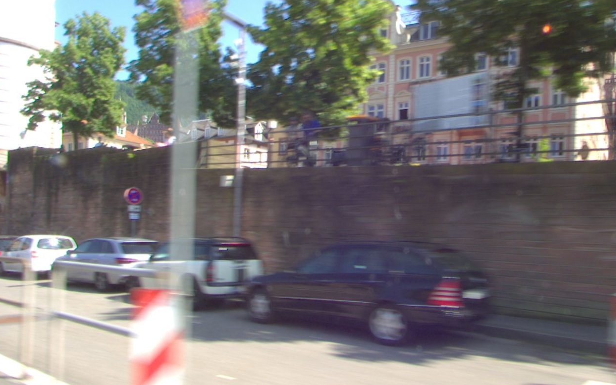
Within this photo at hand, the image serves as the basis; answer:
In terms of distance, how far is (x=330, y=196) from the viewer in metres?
11.6

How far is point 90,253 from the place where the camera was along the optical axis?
14.1 metres

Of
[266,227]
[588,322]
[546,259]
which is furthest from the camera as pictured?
[266,227]

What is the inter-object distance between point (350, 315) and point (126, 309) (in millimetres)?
5324

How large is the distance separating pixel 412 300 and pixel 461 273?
123 cm

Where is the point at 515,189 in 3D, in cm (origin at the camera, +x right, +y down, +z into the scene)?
(380, -7, 849)

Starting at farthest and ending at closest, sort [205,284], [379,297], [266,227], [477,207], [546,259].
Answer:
[266,227], [205,284], [477,207], [546,259], [379,297]

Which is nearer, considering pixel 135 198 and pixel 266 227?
pixel 266 227

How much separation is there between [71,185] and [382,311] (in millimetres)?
20142

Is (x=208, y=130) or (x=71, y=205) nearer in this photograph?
(x=71, y=205)

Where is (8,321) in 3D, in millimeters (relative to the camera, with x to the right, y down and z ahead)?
(-5207, 2191, 8868)

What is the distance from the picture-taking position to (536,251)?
26.6 feet

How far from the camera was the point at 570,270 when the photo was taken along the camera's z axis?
768 centimetres

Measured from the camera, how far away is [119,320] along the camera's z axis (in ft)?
28.8

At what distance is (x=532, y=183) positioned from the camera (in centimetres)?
830

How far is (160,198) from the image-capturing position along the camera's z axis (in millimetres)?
18090

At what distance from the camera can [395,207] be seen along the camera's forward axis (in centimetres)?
1031

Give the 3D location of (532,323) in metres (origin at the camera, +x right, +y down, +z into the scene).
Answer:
(3.73, 2.08, 7.55)

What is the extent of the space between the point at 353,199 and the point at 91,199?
1467cm

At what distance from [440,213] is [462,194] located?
1.94 ft

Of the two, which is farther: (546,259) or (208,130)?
(208,130)

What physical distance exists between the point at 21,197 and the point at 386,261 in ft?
81.7

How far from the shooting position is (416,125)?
12.1 meters
